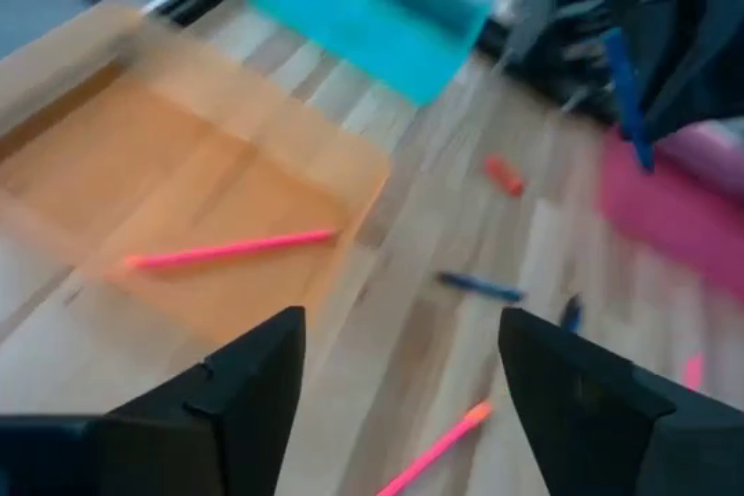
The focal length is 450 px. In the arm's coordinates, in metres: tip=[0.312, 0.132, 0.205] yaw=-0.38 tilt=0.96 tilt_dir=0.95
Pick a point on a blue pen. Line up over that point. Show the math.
Blue pen: at (613, 43)
Where the gripper would land: (278, 459)
Offset right in the image ~ 0.103 m
Offset up in the image ~ 0.148 m
Image right, in the arm's axes = (cos(yaw), sin(yaw)) = (cos(-0.38), sin(-0.38)) = (0.929, -0.371)
Image up, in the arm's axes = (-sin(yaw), cos(yaw)) = (0.371, 0.929)
Move = offset right * image right + offset up * image up = 0.103 * (0.929, -0.371) + 0.148 * (0.371, 0.929) = (0.151, 0.099) m
Goal = tip + move = (0.312, 0.132) + (0.151, 0.099) = (0.463, 0.231) m
Length of the move = sqrt(0.151**2 + 0.099**2) = 0.181 m
Lined up before moving (within 0.02 m)? 0.181 >= 0.02, so no
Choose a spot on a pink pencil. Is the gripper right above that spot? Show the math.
Pink pencil: at (480, 412)
Where the gripper would land: (278, 459)
Offset right in the image ~ 0.150 m
Offset up in the image ~ 0.038 m
Image right, in the arm's axes = (cos(yaw), sin(yaw)) = (cos(-0.38), sin(-0.38)) = (0.929, -0.371)
Image up, in the arm's axes = (-sin(yaw), cos(yaw)) = (0.371, 0.929)
Move = offset right * image right + offset up * image up = 0.150 * (0.929, -0.371) + 0.038 * (0.371, 0.929) = (0.153, -0.020) m
Goal = tip + move = (0.312, 0.132) + (0.153, -0.020) = (0.465, 0.112) m
Length of the move = sqrt(0.153**2 + (-0.020)**2) = 0.154 m
Lined up (within 0.02 m)? 0.154 >= 0.02, so no
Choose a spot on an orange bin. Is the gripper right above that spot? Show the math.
Orange bin: at (117, 142)
Where the gripper would land: (278, 459)
Offset right in the image ~ -0.157 m
Offset up in the image ~ 0.228 m
Image right, in the arm's axes = (cos(yaw), sin(yaw)) = (cos(-0.38), sin(-0.38)) = (0.929, -0.371)
Image up, in the arm's axes = (-sin(yaw), cos(yaw)) = (0.371, 0.929)
Move = offset right * image right + offset up * image up = -0.157 * (0.929, -0.371) + 0.228 * (0.371, 0.929) = (-0.061, 0.270) m
Goal = tip + move = (0.312, 0.132) + (-0.061, 0.270) = (0.251, 0.402) m
Length of the move = sqrt((-0.061)**2 + 0.270**2) = 0.277 m
Lined up (within 0.02 m)? 0.277 >= 0.02, so no
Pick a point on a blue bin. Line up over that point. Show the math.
Blue bin: at (405, 39)
Where the gripper would land: (278, 459)
Offset right in the image ~ 0.079 m
Offset up in the image ~ 0.399 m
Image right, in the arm's axes = (cos(yaw), sin(yaw)) = (cos(-0.38), sin(-0.38)) = (0.929, -0.371)
Image up, in the arm's axes = (-sin(yaw), cos(yaw)) = (0.371, 0.929)
Move = offset right * image right + offset up * image up = 0.079 * (0.929, -0.371) + 0.399 * (0.371, 0.929) = (0.221, 0.341) m
Goal = tip + move = (0.312, 0.132) + (0.221, 0.341) = (0.533, 0.473) m
Length of the move = sqrt(0.221**2 + 0.341**2) = 0.406 m
Lined up before moving (within 0.02 m)? 0.406 >= 0.02, so no
